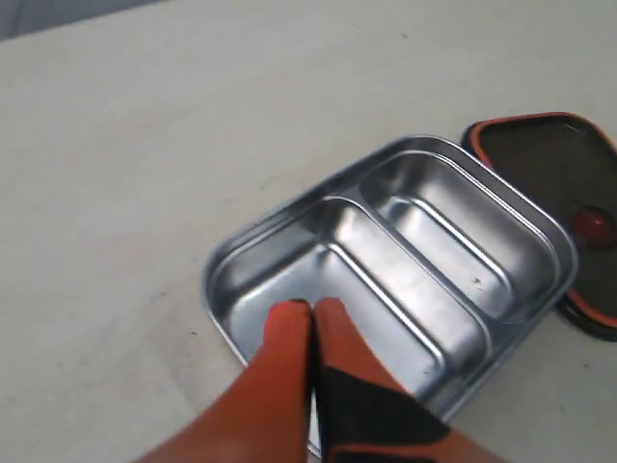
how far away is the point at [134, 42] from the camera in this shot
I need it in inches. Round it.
19

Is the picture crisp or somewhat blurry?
The picture is somewhat blurry, with soft detail throughout.

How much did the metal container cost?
I can't tell its price from the photo.

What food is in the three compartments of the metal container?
It has two compartments, and no food is visible.

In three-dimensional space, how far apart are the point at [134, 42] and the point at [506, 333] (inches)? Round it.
17

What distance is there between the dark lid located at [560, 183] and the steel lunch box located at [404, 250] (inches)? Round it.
8

